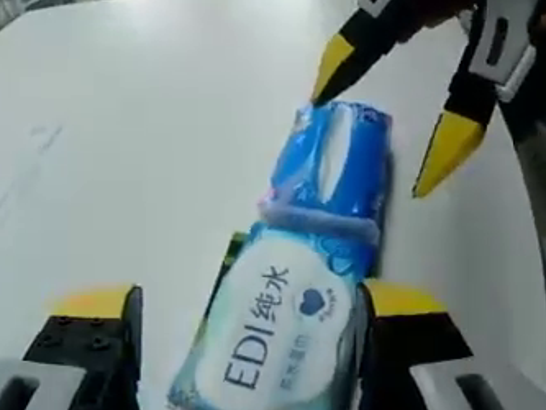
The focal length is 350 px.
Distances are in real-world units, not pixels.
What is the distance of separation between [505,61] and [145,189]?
12.50 inches

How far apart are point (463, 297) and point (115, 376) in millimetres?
267

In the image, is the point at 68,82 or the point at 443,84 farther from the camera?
the point at 68,82

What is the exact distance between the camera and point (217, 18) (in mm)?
555

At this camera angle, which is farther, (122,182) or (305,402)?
(122,182)

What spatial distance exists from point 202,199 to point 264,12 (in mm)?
417

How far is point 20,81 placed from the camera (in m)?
0.49

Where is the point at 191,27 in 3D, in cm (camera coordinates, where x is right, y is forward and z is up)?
(-14.2, 54.1, 30.9)

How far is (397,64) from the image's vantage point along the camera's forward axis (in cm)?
43.6

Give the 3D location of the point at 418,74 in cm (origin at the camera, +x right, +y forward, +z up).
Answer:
(20.3, 42.1, 16.7)

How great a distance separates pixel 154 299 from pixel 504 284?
293mm

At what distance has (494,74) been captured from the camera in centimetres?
13.3

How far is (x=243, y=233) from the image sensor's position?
29.6 centimetres

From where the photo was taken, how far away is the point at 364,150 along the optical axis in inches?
10.57

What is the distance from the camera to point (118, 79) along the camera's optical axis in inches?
17.91

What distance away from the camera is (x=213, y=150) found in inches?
14.12
